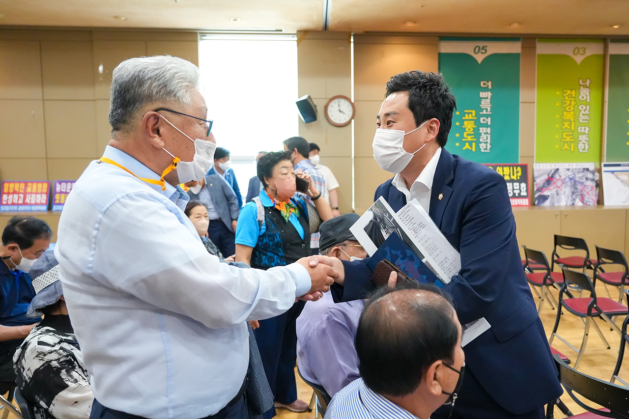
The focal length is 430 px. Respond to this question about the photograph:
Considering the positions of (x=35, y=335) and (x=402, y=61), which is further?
(x=402, y=61)

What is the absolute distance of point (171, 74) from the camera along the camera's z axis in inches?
39.2

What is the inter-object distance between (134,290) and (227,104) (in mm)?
6000

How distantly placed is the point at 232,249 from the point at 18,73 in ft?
14.0

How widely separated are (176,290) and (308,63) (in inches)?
226

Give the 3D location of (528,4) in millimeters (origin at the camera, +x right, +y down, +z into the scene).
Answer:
(2569, -2460, 5191)

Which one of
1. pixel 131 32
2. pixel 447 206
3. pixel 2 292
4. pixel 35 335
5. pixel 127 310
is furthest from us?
pixel 131 32

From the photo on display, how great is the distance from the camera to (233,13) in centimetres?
544

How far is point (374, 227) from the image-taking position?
1282mm

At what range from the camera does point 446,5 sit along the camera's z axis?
5.18 metres

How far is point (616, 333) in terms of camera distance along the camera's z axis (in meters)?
4.05

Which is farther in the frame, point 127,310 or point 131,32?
point 131,32

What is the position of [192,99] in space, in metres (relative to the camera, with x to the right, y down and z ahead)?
(-0.29, -0.26, 1.03)

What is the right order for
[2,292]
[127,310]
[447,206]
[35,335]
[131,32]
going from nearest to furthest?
[127,310] < [447,206] < [35,335] < [2,292] < [131,32]

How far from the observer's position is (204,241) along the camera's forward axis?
3.09 m

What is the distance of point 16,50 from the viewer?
20.1 feet

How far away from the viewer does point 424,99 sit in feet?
4.23

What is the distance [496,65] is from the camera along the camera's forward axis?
6.51 meters

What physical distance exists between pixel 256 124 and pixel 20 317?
4.62 m

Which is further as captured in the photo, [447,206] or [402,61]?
[402,61]

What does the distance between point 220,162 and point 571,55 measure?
5.55m

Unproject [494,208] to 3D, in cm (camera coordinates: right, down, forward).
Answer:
(48, 0, 115)

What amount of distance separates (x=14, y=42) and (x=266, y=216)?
224 inches
